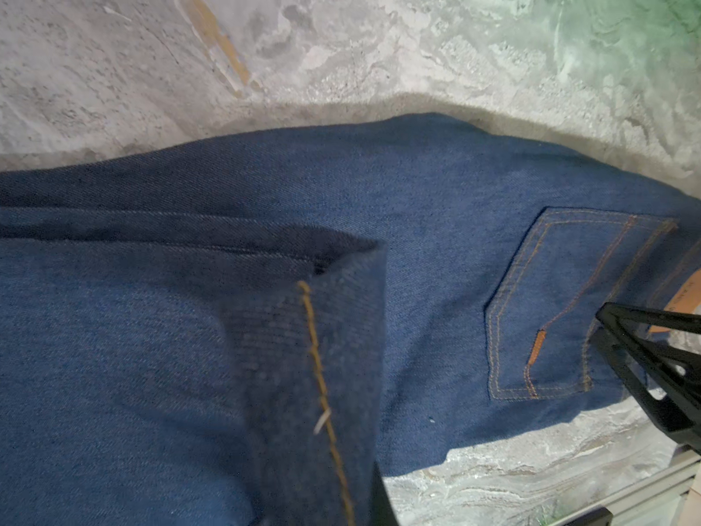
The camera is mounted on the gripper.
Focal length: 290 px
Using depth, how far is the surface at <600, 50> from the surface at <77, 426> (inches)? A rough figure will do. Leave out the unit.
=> 15
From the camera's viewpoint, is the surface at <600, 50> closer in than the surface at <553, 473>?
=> Yes.
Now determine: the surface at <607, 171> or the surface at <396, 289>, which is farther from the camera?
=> surface at <607, 171>
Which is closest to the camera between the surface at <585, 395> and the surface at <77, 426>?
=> surface at <77, 426>
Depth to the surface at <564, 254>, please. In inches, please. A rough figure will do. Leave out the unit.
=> 9
